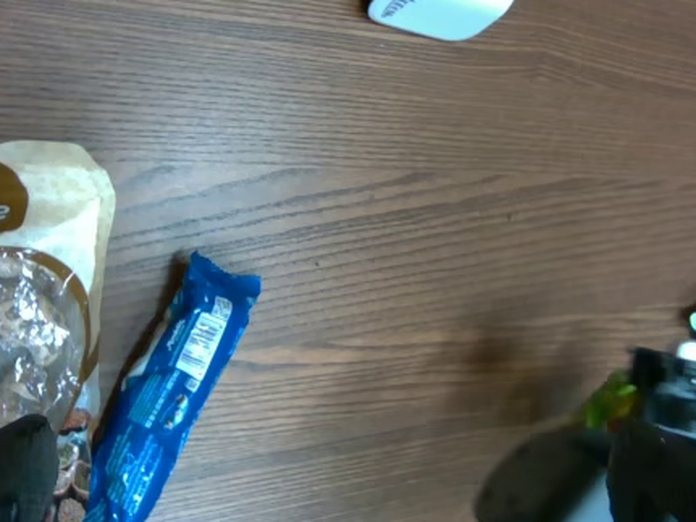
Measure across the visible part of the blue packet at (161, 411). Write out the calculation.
Physical size ≈ 4.4 cm
Endpoints: (122, 391), (191, 427)
Size in the image = √((191 − 122)² + (427 − 391)²) = 78 px
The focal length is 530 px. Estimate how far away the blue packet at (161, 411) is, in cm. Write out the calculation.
Depth = focal length × physical size / size in the image = 530 × 4.4 / 78 = 29.9 cm
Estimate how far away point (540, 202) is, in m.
0.439
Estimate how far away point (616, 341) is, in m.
0.487
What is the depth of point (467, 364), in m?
0.420
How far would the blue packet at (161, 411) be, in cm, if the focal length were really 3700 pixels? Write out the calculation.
Depth = focal length × physical size / size in the image = 3700 × 4.4 / 78 = 208.7 cm
